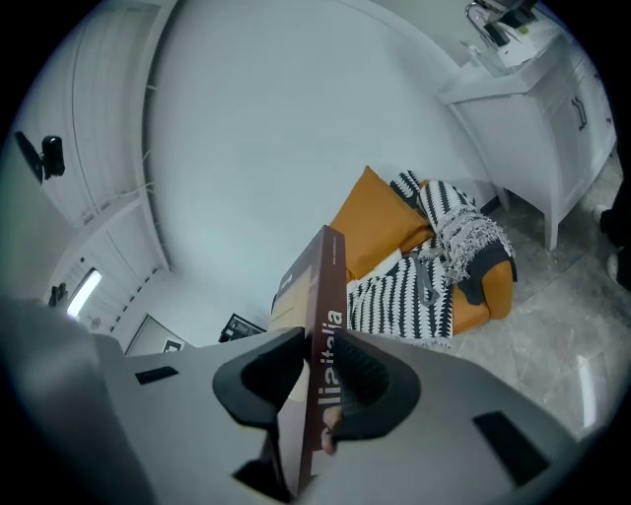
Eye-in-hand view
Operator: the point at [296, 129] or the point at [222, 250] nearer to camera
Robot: the point at [296, 129]
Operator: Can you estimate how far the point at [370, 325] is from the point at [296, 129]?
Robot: 116.1 centimetres
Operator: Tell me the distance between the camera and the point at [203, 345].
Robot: 229.1 centimetres
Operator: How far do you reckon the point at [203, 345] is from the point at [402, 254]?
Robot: 367.1 centimetres
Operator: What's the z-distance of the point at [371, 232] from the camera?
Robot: 76.8 centimetres
